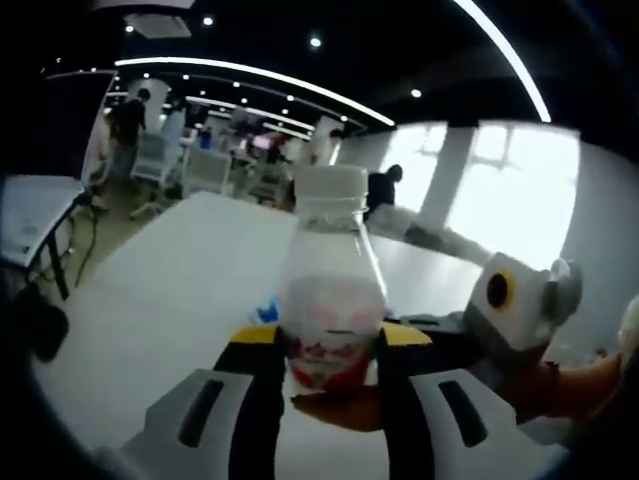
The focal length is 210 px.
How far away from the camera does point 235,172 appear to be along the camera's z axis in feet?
9.517

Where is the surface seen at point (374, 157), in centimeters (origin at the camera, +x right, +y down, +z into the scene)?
(114.7, -187.5, 484.1)

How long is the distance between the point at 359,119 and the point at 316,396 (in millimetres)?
5878

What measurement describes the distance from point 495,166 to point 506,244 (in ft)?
3.372

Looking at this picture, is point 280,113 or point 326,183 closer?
point 326,183

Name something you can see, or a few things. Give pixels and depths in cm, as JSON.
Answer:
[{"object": "white table", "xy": [170, 300], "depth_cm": 28.0}]

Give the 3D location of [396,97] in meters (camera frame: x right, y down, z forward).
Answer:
(1.306, -2.588, 3.249)

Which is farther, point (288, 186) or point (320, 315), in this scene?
point (288, 186)

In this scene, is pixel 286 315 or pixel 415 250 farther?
pixel 415 250

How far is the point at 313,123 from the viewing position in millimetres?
5657

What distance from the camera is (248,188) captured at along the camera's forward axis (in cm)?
300.0

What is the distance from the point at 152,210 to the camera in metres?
1.904

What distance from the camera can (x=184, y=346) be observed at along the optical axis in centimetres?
21.7

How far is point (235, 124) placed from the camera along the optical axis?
262.5 cm

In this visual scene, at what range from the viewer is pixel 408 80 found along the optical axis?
100.35 inches

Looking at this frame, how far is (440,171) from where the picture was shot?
2915 millimetres

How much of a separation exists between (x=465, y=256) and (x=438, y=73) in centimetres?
253.2

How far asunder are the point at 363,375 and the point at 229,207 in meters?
0.919
